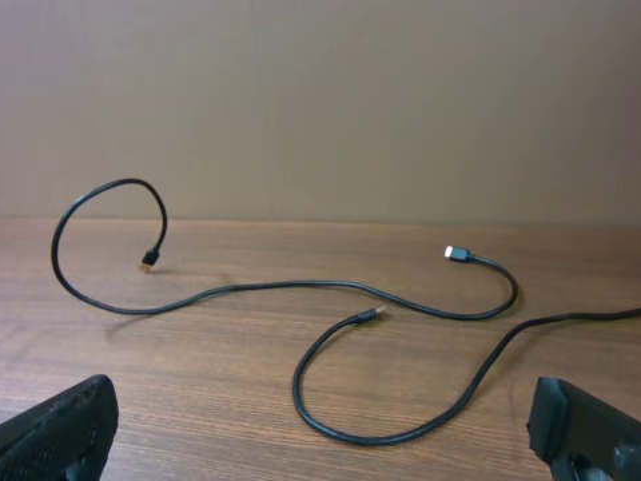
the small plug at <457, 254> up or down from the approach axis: down
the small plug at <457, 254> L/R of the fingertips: right
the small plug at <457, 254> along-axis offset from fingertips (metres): 0.39
